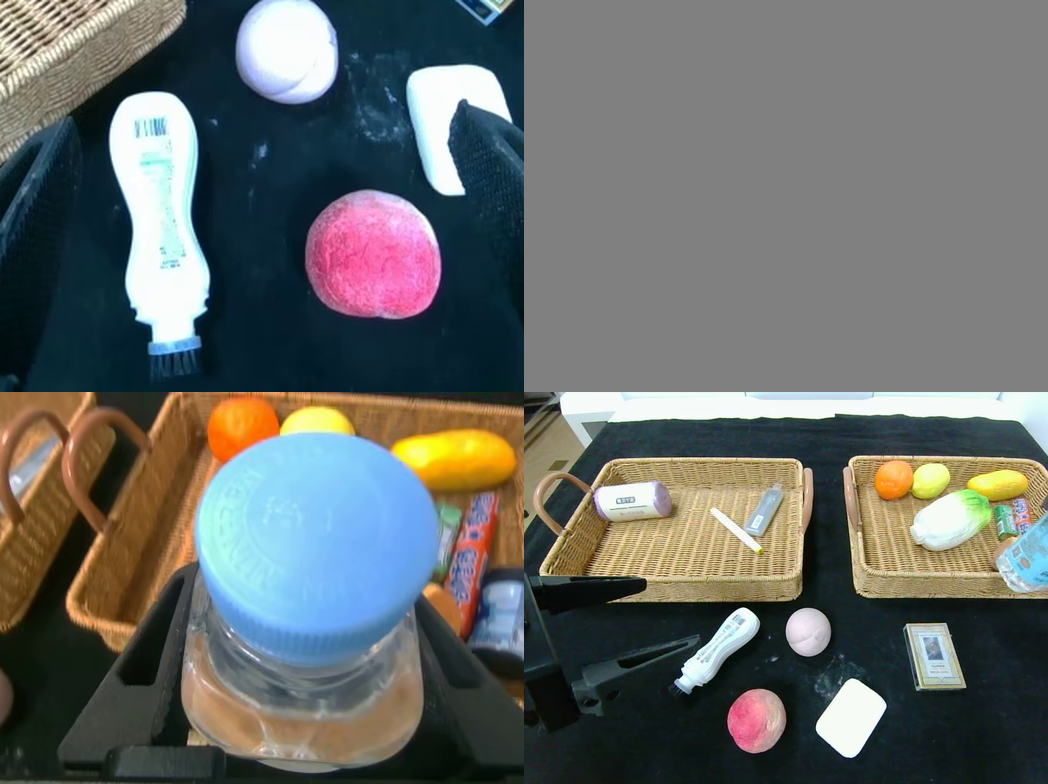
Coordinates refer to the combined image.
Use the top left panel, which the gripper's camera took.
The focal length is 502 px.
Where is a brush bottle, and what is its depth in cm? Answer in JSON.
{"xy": [160, 224], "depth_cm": 25.5}
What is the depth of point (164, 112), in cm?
27.8
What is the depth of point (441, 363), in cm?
28.5
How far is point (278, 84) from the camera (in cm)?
29.7
